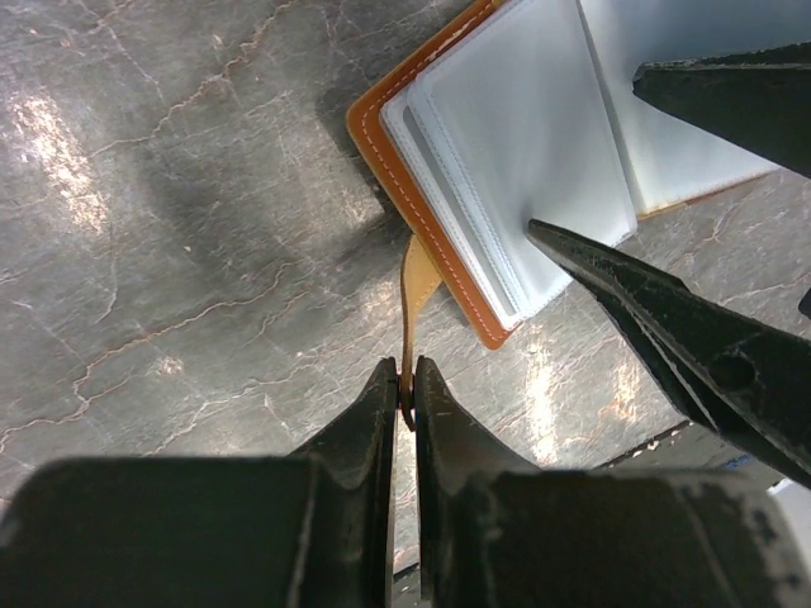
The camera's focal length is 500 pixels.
[request] Is the card holder near [415, 191] less than 20 millimetres from where the fingers end?
[reply] no
